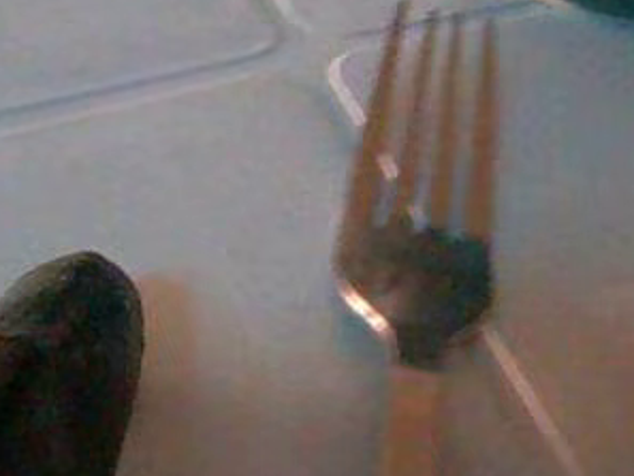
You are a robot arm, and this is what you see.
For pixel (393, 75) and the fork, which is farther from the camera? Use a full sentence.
Of pixel (393, 75) and the fork, the one with the larger depth is pixel (393, 75).

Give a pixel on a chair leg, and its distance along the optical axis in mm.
I don't see any chair leg in this image.

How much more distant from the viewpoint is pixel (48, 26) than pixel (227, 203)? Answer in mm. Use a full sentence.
The depth gap between pixel (227, 203) and the farther pixel (48, 26) is 22 millimeters.

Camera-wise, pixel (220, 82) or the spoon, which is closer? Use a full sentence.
I can't find the spoon in this picture.

